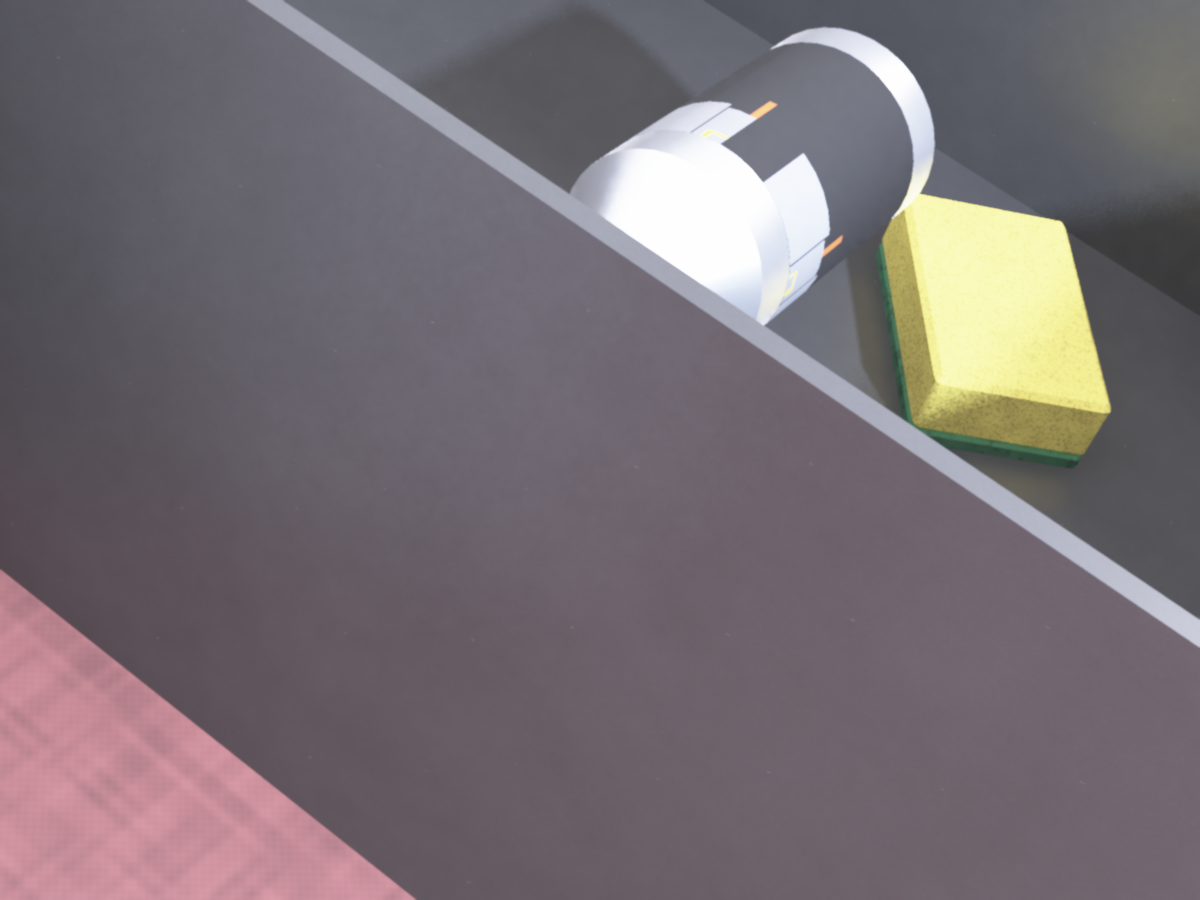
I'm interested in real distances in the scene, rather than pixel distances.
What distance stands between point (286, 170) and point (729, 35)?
1.416 feet

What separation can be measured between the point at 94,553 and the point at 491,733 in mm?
126

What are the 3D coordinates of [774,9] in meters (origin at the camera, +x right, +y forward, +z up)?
(0.067, 0.836, 0.170)

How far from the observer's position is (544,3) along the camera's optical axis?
0.82m

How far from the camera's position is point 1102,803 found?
1.307 feet

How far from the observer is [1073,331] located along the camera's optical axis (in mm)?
723

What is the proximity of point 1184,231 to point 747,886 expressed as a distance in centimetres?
40.0

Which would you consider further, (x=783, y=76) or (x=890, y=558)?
(x=783, y=76)

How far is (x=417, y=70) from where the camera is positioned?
776 mm

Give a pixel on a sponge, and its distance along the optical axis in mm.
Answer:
(990,332), 711 mm

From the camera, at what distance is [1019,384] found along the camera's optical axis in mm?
697

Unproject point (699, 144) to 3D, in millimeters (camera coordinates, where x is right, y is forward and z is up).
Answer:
(28, 601, 85)

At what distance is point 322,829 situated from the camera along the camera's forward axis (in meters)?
0.56

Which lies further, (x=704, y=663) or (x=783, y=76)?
(x=783, y=76)

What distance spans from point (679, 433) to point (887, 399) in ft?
1.05

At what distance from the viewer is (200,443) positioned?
0.50 m

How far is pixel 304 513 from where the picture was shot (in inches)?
19.47

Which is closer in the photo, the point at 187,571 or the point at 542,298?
the point at 542,298
